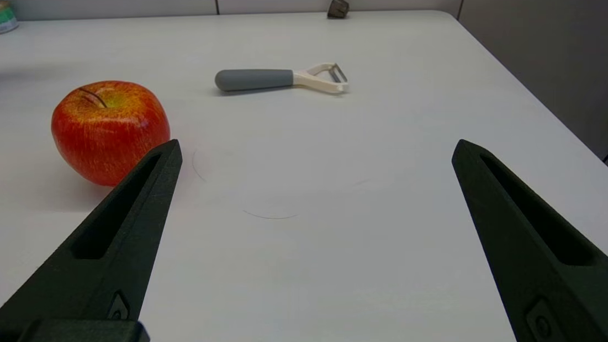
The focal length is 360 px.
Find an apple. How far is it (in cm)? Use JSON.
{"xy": [110, 131], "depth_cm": 26.6}
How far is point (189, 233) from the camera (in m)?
0.282
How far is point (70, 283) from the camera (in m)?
0.074
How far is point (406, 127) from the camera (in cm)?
36.7
